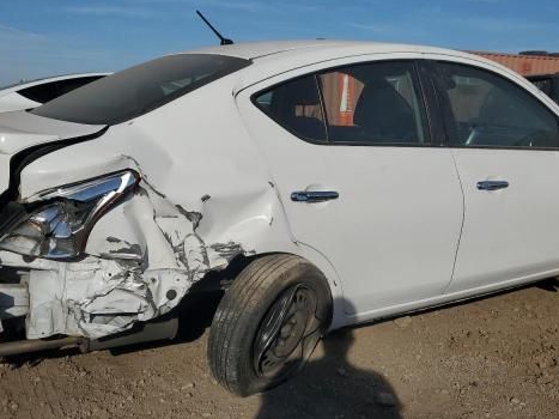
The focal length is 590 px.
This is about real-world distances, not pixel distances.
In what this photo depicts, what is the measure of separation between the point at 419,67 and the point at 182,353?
2038 millimetres

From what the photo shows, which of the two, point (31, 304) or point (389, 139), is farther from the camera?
point (389, 139)

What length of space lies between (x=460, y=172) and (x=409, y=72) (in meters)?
0.61

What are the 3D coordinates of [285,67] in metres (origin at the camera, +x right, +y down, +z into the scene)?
(0.03, -0.67, 2.85)

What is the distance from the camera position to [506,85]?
3603 millimetres

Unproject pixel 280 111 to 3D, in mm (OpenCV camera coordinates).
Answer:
(6, -451, 2768)

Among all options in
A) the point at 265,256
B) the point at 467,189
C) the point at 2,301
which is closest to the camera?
the point at 2,301

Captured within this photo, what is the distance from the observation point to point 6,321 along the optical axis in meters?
2.32

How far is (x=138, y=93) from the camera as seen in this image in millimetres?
2840

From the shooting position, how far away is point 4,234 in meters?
2.34

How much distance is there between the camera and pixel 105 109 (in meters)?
2.75

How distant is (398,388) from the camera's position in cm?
300

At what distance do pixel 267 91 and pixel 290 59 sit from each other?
253mm

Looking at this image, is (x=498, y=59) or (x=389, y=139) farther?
(x=498, y=59)

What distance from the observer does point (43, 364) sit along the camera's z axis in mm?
3102

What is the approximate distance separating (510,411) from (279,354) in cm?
114

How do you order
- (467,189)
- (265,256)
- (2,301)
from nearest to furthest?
1. (2,301)
2. (265,256)
3. (467,189)

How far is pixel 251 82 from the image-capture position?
9.03 ft

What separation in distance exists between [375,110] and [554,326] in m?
1.93

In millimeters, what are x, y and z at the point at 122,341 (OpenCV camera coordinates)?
(-654, 553, 2495)

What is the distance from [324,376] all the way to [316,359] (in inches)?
6.8

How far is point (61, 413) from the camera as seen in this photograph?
8.82ft

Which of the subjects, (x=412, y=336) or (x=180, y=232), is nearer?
(x=180, y=232)
